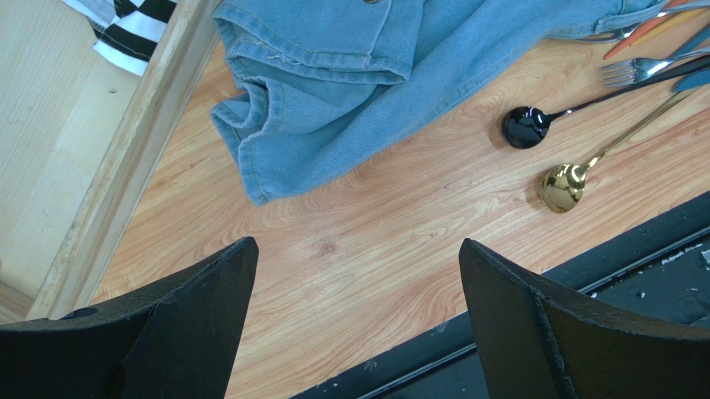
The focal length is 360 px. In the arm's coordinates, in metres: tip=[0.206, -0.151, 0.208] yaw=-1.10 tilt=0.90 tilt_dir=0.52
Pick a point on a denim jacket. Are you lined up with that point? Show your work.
Denim jacket: at (353, 68)
Going straight down, the gripper lands at: (372, 226)
Offset right in the image ~ -0.016 m
Offset up in the image ~ 0.136 m
Image right, in the arm's axes = (cos(yaw), sin(yaw)) = (cos(-1.10), sin(-1.10)) = (0.454, -0.891)
Image up, in the arm's axes = (-sin(yaw), cos(yaw)) = (0.891, 0.454)
Move = offset right * image right + offset up * image up = -0.016 * (0.454, -0.891) + 0.136 * (0.891, 0.454) = (0.114, 0.076) m
Target = tip + move = (0.206, -0.151) + (0.114, 0.076) = (0.320, -0.075) m
Distance to move = sqrt(0.114**2 + 0.076**2) = 0.137 m
Lined up (within 0.02 m)? 0.137 >= 0.02, so no
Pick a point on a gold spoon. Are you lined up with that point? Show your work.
Gold spoon: at (563, 182)
Going straight down, the gripper lands at: (372, 226)
Offset right in the image ~ 0.169 m
Offset up in the image ~ 0.044 m
Image right, in the arm's axes = (cos(yaw), sin(yaw)) = (cos(-1.10), sin(-1.10)) = (0.454, -0.891)
Image up, in the arm's axes = (-sin(yaw), cos(yaw)) = (0.891, 0.454)
Move = offset right * image right + offset up * image up = 0.169 * (0.454, -0.891) + 0.044 * (0.891, 0.454) = (0.116, -0.131) m
Target = tip + move = (0.206, -0.151) + (0.116, -0.131) = (0.322, -0.282) m
Distance to move = sqrt(0.116**2 + (-0.131)**2) = 0.175 m
Lined up (within 0.02 m)? 0.175 >= 0.02, so no
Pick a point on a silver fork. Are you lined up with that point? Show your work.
Silver fork: at (627, 72)
Going straight down, the gripper lands at: (372, 226)
Offset right in the image ~ 0.237 m
Offset up in the image ~ 0.148 m
Image right, in the arm's axes = (cos(yaw), sin(yaw)) = (cos(-1.10), sin(-1.10)) = (0.454, -0.891)
Image up, in the arm's axes = (-sin(yaw), cos(yaw)) = (0.891, 0.454)
Move = offset right * image right + offset up * image up = 0.237 * (0.454, -0.891) + 0.148 * (0.891, 0.454) = (0.239, -0.144) m
Target = tip + move = (0.206, -0.151) + (0.239, -0.144) = (0.445, -0.295) m
Distance to move = sqrt(0.239**2 + (-0.144)**2) = 0.279 m
Lined up (within 0.02 m)? 0.279 >= 0.02, so no
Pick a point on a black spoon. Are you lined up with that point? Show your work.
Black spoon: at (526, 122)
Going straight down, the gripper lands at: (372, 226)
Offset right in the image ~ 0.136 m
Offset up in the image ~ 0.096 m
Image right, in the arm's axes = (cos(yaw), sin(yaw)) = (cos(-1.10), sin(-1.10)) = (0.454, -0.891)
Image up, in the arm's axes = (-sin(yaw), cos(yaw)) = (0.891, 0.454)
Move = offset right * image right + offset up * image up = 0.136 * (0.454, -0.891) + 0.096 * (0.891, 0.454) = (0.147, -0.078) m
Target = tip + move = (0.206, -0.151) + (0.147, -0.078) = (0.353, -0.229) m
Distance to move = sqrt(0.147**2 + (-0.078)**2) = 0.166 m
Lined up (within 0.02 m)? 0.166 >= 0.02, so no
